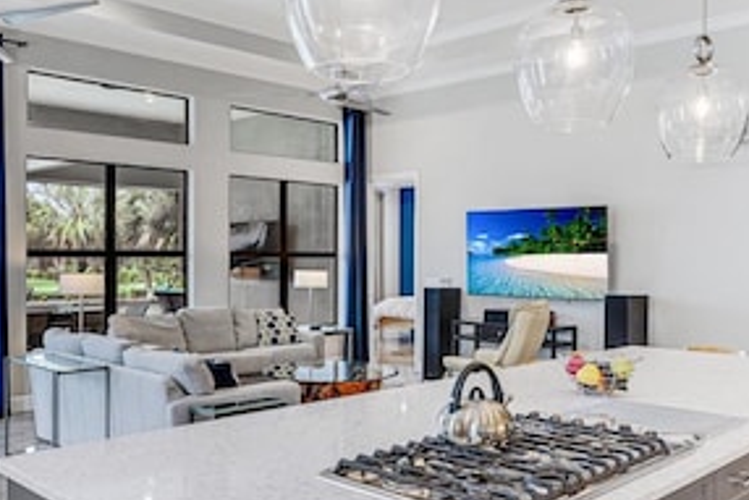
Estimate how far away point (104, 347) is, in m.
5.25
